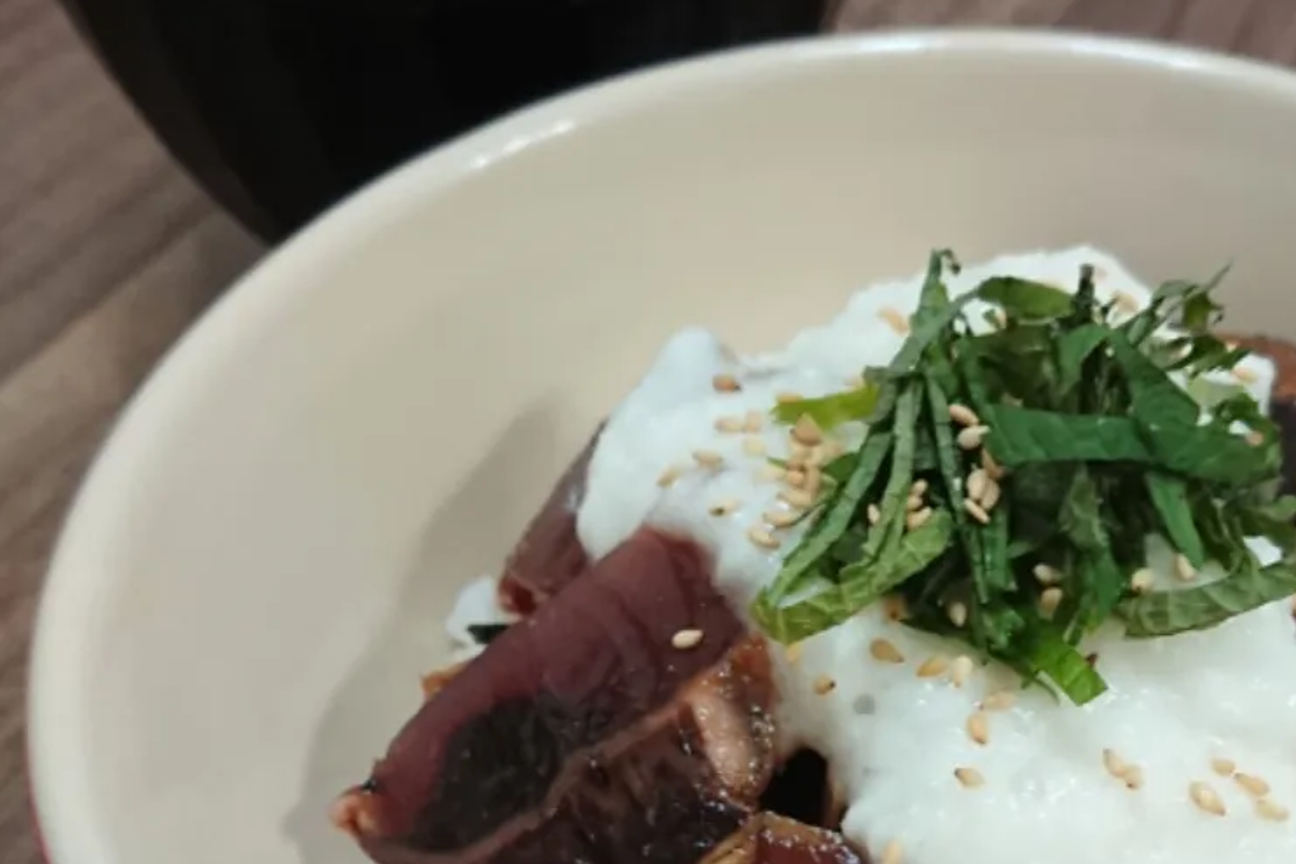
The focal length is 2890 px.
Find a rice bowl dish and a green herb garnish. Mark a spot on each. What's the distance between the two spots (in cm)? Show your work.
Rice bowl dish: pixel (968, 796), depth ≈ 26.5 cm
Green herb garnish: pixel (1045, 479), depth ≈ 27.7 cm
Offset across the image ≈ 3.0 cm
Depth offset = 27.7 - 26.5 = 1.2 cm
Total distance = sqrt(offset across the image^2 + depth offset^2) = sqrt(3.0^2 + 1.2^2) = 3.2 cm
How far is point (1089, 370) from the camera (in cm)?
28.5
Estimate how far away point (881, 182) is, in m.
0.347
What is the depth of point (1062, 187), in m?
0.346
